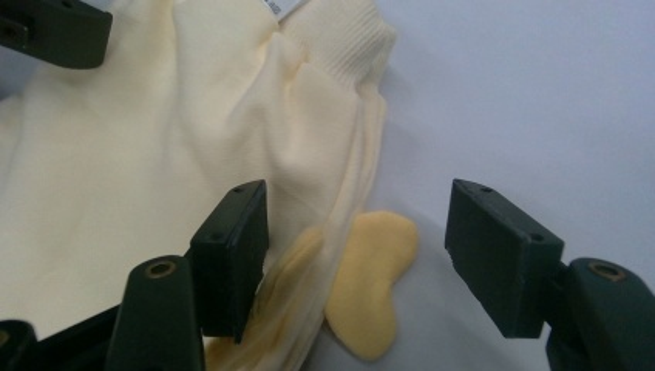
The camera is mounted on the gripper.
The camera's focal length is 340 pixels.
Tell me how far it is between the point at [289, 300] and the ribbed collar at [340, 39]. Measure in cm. 7.4
